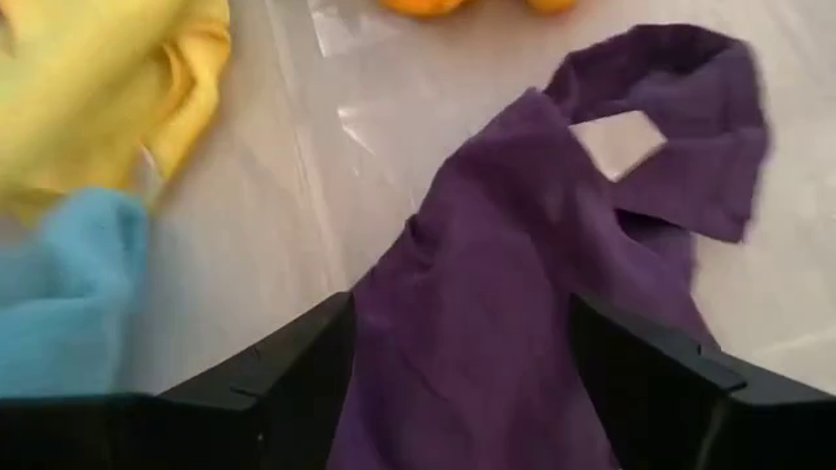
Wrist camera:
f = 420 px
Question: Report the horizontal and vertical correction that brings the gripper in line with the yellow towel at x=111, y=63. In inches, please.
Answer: left by 6 inches, up by 2 inches

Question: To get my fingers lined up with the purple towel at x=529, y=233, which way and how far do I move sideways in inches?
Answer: right by 1 inch

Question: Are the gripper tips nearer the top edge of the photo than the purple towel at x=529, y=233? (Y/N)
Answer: N

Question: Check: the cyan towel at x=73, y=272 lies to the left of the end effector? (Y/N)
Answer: Y

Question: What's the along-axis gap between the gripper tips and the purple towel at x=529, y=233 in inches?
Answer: approx. 2 inches

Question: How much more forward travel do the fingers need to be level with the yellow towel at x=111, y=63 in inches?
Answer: approx. 4 inches

